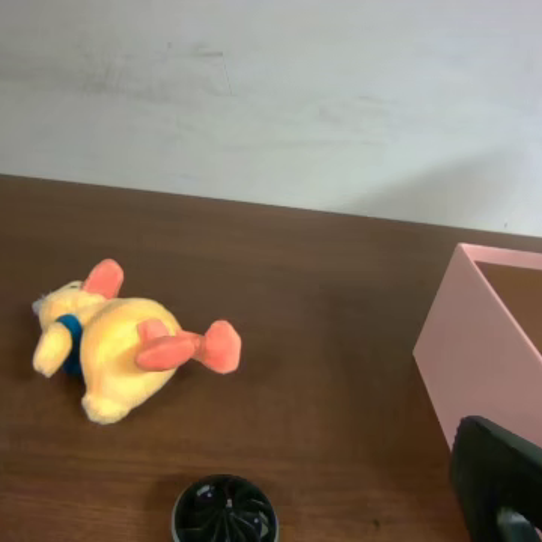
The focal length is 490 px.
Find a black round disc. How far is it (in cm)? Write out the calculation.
Pixel: (225, 512)
Edge pixels: (173, 508), (271, 508)
Size in pixels = 271 − 173 = 98 px
True size ≈ 4.9 cm
Depth = focal length × true size ÷ size in pixels = 490 × 4.9 ÷ 98 = 24.5 cm
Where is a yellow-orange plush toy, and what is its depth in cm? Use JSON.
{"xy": [118, 341], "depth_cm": 29.5}
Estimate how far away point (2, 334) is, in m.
0.36
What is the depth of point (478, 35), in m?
0.51
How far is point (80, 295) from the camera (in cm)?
33.5
